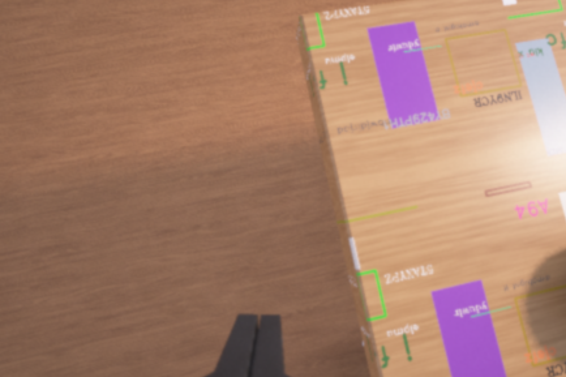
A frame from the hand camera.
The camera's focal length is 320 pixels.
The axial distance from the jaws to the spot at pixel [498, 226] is 5.2 inches.
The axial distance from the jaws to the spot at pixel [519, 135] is 6.1 inches.
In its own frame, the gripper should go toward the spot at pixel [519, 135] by 7.5 inches to the right and 2.6 inches up.
